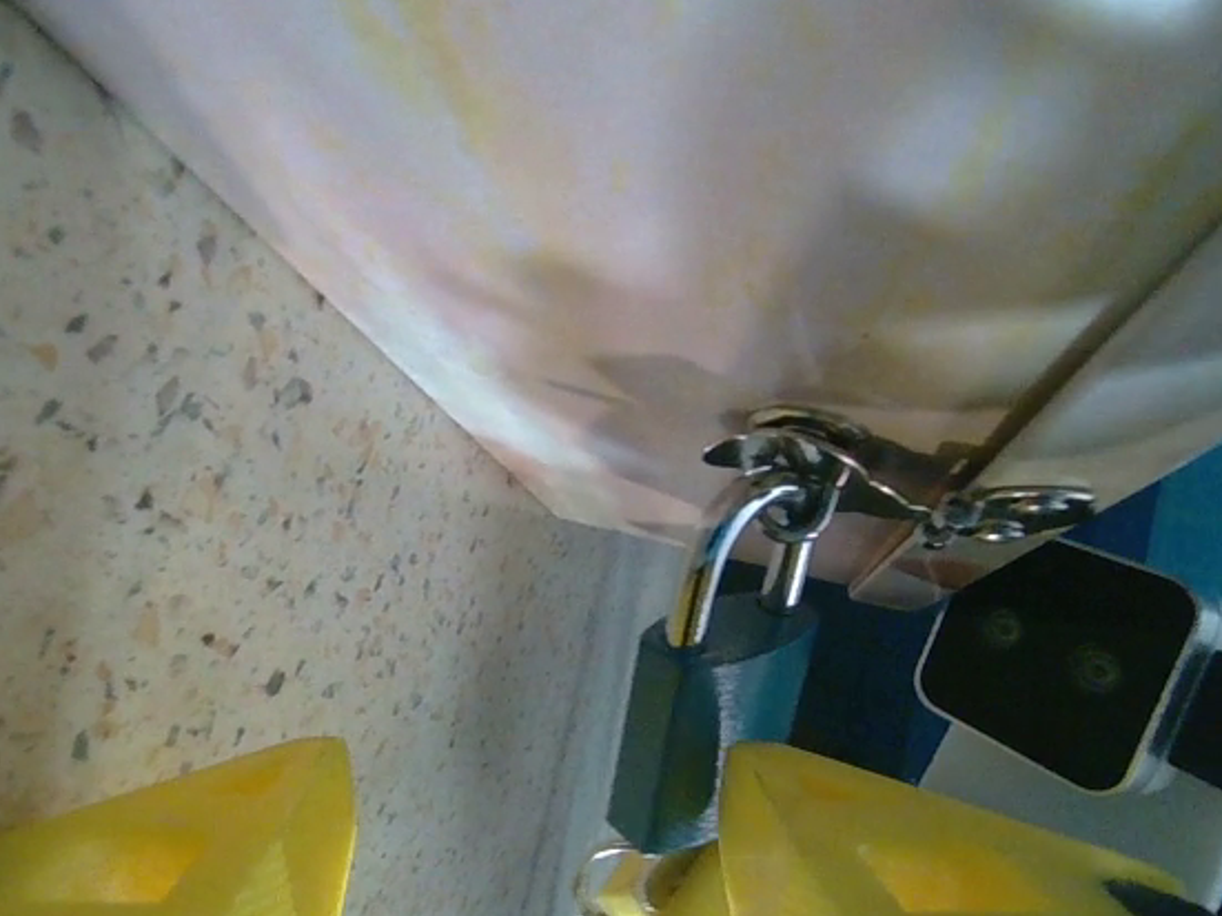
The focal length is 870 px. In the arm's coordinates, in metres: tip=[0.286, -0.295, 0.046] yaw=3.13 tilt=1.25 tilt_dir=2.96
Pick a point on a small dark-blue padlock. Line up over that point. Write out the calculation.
Small dark-blue padlock: at (713, 701)
Spot straight below the gripper: (253, 696)
Offset right in the image: about 0.011 m
Offset up in the image: about 0.007 m
Image right, in the arm's axes = (cos(yaw), sin(yaw)) = (cos(3.13), sin(3.13)) = (-1.000, 0.012)
Image up, in the arm's axes = (-sin(yaw), cos(yaw)) = (-0.012, -1.000)
Move = offset right * image right + offset up * image up = 0.011 * (-1.000, 0.012) + 0.007 * (-0.012, -1.000) = (-0.011, -0.007) m
Goal = tip + move = (0.286, -0.295) + (-0.011, -0.007) = (0.275, -0.302) m
Distance to move = sqrt((-0.011)^2 + (-0.007)^2) = 0.013 m
Lined up before the move (within 0.02 m)? 0.013 < 0.02, so yes
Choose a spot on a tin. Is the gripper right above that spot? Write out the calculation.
Tin: at (701, 182)
Spot straight below the gripper: (253, 696)
Offset right in the image: about 0.004 m
Offset up in the image: about 0.064 m
Image right, in the arm's axes = (cos(yaw), sin(yaw)) = (cos(3.13), sin(3.13)) = (-1.000, 0.012)
Image up, in the arm's axes = (-sin(yaw), cos(yaw)) = (-0.012, -1.000)
Move = offset right * image right + offset up * image up = 0.004 * (-1.000, 0.012) + 0.064 * (-0.012, -1.000) = (-0.005, -0.064) m
Goal = tip + move = (0.286, -0.295) + (-0.005, -0.064) = (0.281, -0.359) m
Distance to move = sqrt((-0.005)^2 + (-0.064)^2) = 0.064 m
Lined up (within 0.02 m)? 0.064 >= 0.02, so no
